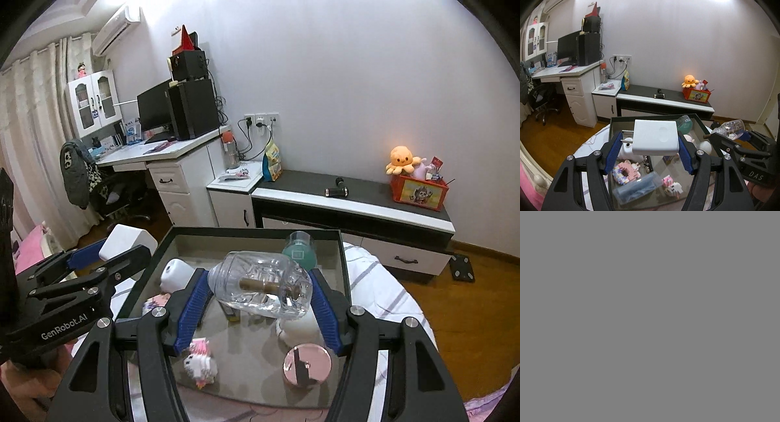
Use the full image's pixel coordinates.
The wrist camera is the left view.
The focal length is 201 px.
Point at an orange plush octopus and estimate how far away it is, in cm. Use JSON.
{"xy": [402, 159], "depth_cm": 78.5}
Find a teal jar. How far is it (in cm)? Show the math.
Position in the image: (297, 253)
Endpoints: (287, 238), (316, 259)
Size in pixels = √((316 − 287)² + (259 − 238)²) = 36 px
Physical size ≈ 4.8 cm
Depth = focal length × physical size / size in pixels = 201 × 4.8 / 36 = 26.8 cm
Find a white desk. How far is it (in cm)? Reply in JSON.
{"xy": [156, 152], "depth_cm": 105.3}
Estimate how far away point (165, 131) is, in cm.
146.0
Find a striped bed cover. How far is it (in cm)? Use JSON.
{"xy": [384, 286], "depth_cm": 24.1}
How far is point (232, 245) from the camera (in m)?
0.325
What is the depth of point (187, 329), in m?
0.073
